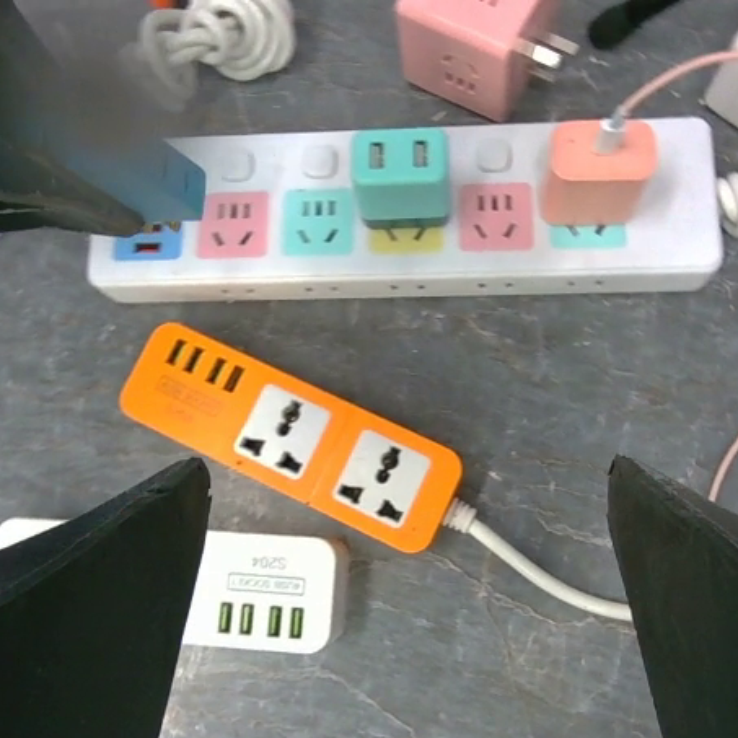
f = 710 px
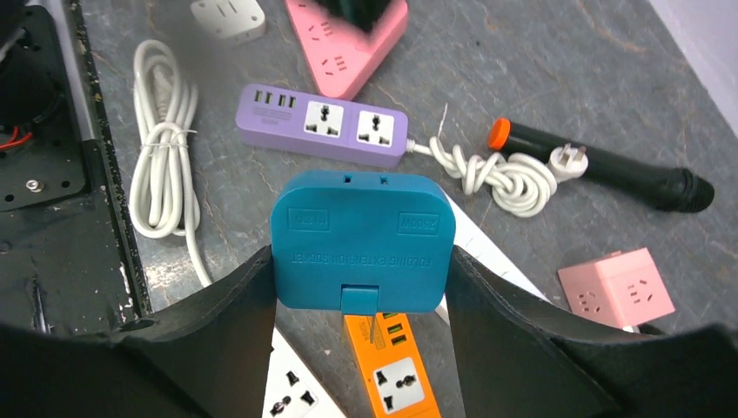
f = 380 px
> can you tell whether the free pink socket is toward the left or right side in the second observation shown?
Right
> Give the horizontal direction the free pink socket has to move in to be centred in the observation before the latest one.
Right
